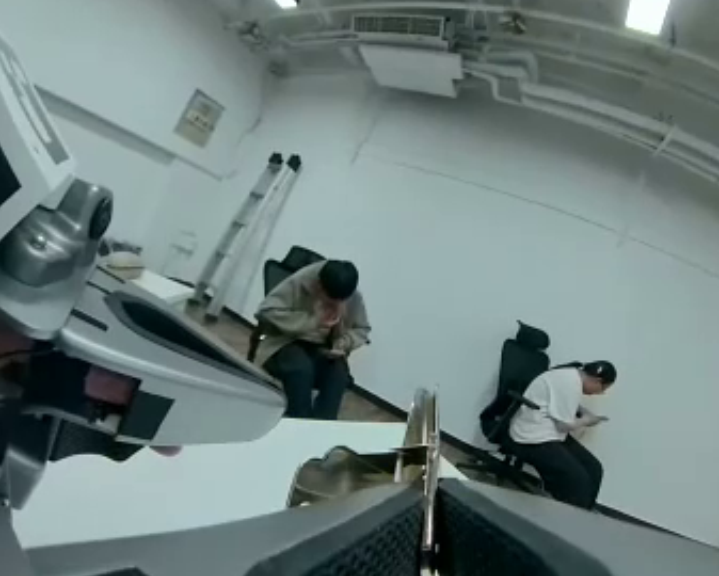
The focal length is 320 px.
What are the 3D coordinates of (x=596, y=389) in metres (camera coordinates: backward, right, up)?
(-1.544, 1.418, -0.612)

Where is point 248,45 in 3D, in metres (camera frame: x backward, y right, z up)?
(-3.350, -1.393, 2.769)

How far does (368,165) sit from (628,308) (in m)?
2.557

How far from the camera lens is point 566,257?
208.3 centimetres

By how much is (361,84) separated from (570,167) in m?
2.309

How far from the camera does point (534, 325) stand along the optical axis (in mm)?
2122

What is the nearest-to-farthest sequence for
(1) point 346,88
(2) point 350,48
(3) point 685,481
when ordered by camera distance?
(3) point 685,481 < (2) point 350,48 < (1) point 346,88

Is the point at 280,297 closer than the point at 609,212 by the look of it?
Yes

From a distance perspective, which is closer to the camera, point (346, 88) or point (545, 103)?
point (545, 103)

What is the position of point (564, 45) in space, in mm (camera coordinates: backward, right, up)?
(-1772, 1377, 1852)

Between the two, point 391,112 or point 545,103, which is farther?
point 391,112

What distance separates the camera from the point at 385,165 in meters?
2.914

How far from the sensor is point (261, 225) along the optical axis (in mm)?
3390

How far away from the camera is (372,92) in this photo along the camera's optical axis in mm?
3137

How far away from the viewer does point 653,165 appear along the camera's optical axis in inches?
72.00

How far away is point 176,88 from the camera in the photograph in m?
3.046

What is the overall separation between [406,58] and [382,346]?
2.366 metres

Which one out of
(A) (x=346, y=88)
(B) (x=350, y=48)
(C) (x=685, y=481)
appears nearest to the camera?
(C) (x=685, y=481)

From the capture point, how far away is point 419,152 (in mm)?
2784

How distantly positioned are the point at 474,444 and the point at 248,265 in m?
2.801

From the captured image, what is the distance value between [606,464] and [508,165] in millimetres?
2518

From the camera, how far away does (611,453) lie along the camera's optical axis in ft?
5.530

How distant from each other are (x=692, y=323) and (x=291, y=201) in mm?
3734
